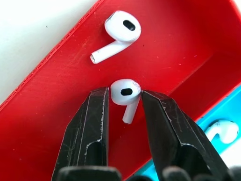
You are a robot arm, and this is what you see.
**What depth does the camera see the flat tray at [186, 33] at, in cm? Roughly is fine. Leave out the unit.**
10

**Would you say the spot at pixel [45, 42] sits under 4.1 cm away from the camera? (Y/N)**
N

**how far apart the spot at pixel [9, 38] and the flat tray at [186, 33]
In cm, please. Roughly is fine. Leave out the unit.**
9

